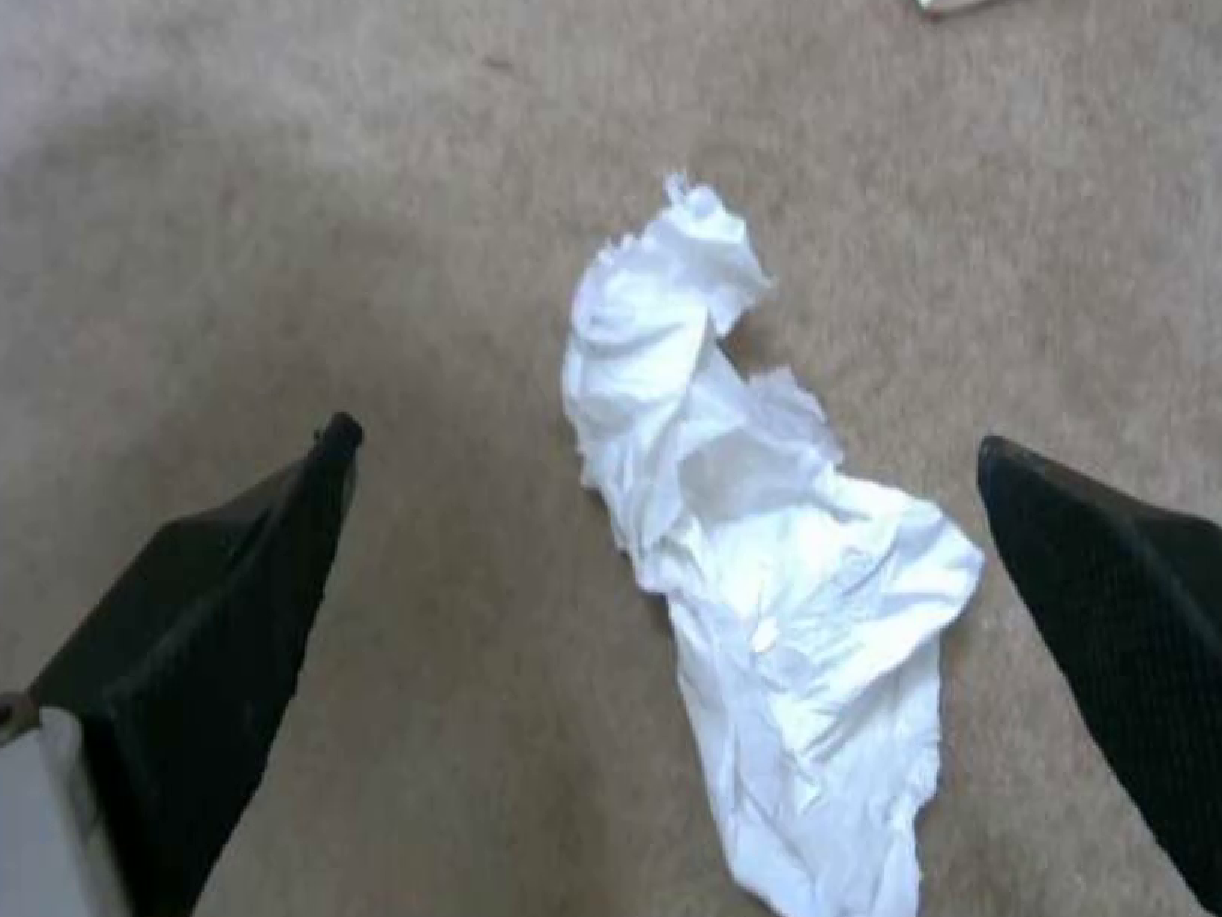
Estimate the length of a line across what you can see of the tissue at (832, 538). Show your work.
Actual size ≈ 7.0 cm
Endpoints: (667, 601), (930, 501)
Size in pixels = √((930 - 667)² + (601 - 501)²) = 281 px
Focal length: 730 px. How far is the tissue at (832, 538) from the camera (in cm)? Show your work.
Depth = focal length × actual size / size in pixels = 730 × 7.0 / 281 = 18.2 cm
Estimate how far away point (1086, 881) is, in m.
0.166
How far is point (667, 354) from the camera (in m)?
0.210
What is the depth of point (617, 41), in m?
0.298
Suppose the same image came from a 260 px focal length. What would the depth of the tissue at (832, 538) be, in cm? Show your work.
Depth = focal length × actual size / size in pixels = 260 × 7.0 / 281 = 6.5 cm
